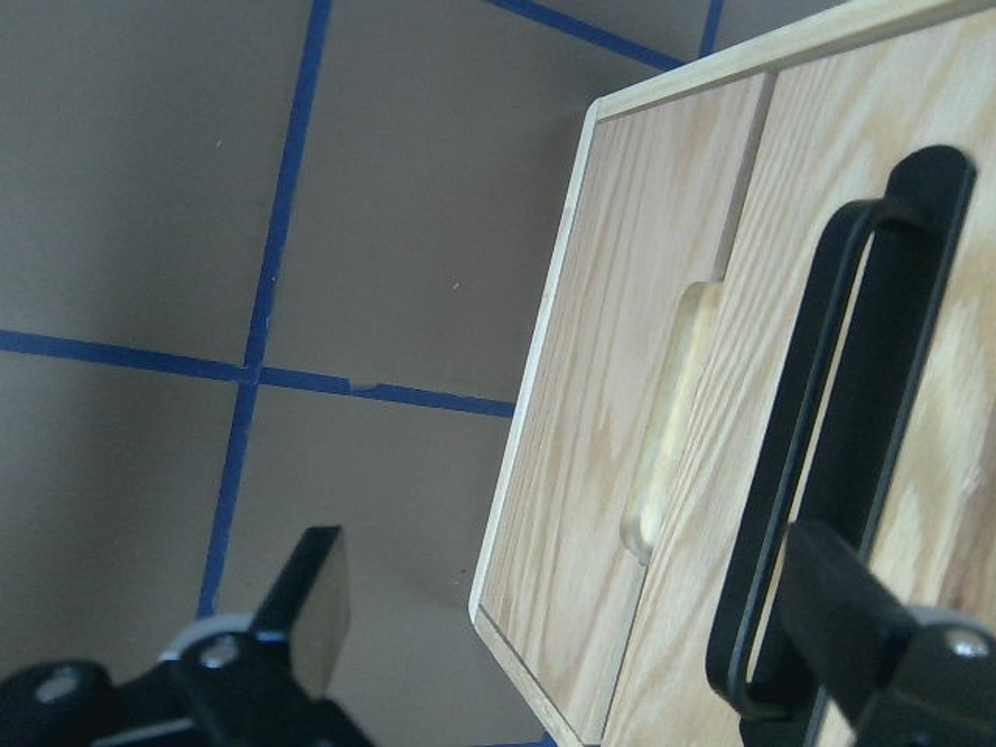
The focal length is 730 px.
<question>The distance from the gripper fingertips to the handle at x=914, y=221 is what (inches)? Return JSON.</question>
<answer>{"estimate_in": 5.9}</answer>
